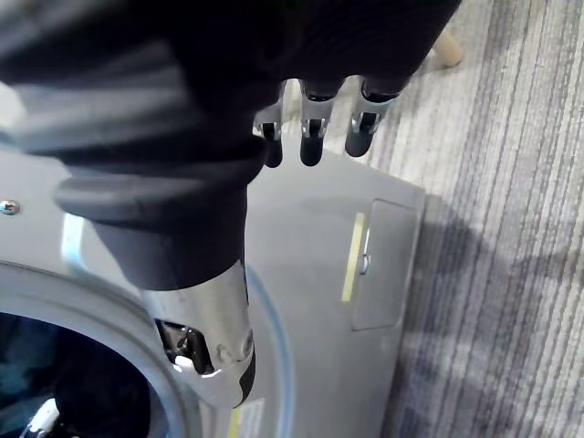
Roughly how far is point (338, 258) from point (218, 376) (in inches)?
7.37

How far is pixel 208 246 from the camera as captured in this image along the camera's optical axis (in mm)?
64

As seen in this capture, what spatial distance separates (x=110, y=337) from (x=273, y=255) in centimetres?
11.5

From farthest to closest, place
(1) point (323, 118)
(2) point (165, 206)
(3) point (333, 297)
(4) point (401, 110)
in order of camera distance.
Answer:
(4) point (401, 110)
(3) point (333, 297)
(1) point (323, 118)
(2) point (165, 206)

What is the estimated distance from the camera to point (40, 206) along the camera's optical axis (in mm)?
133

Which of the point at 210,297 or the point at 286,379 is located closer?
the point at 210,297

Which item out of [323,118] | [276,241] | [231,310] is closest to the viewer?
[231,310]

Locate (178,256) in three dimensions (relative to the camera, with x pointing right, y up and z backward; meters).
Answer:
(-0.024, -0.006, -0.062)

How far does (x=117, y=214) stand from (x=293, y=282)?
18.4cm

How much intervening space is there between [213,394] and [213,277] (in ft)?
0.155

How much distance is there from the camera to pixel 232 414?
0.691ft

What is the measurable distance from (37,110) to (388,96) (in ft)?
0.333

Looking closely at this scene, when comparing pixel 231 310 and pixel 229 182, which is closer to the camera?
pixel 229 182

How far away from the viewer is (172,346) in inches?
3.03

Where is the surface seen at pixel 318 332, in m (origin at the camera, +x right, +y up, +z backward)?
(0.031, -0.094, -0.251)

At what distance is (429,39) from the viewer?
0.060m

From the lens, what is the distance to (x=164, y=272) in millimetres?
64

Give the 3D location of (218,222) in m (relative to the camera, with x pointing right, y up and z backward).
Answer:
(-0.015, 0.002, -0.061)

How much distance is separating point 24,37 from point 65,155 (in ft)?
0.064

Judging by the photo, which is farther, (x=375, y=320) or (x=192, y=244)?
(x=375, y=320)

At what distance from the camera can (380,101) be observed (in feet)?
0.356

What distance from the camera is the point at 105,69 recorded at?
3.9cm

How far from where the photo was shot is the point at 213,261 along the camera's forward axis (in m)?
0.067
